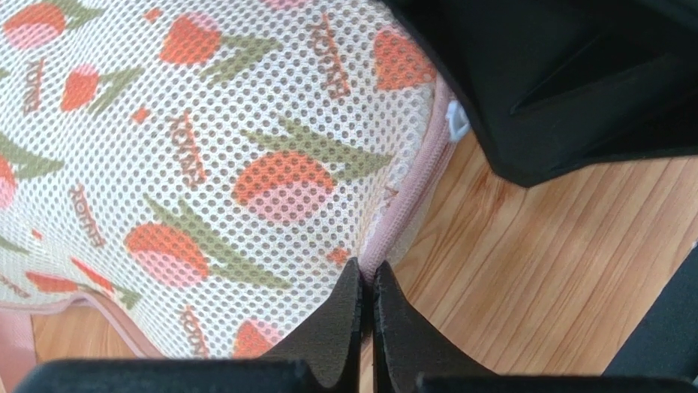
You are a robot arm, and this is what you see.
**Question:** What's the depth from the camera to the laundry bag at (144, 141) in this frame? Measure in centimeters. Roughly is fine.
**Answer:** 16 cm.

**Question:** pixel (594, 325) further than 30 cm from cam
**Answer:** Nope.

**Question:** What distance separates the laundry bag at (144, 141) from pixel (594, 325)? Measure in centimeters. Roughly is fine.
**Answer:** 16 cm.

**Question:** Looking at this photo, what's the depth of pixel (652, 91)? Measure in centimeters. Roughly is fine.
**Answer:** 9 cm.

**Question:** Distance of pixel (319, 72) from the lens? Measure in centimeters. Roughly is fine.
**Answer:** 15 cm.

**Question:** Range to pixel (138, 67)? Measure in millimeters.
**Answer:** 163 mm.

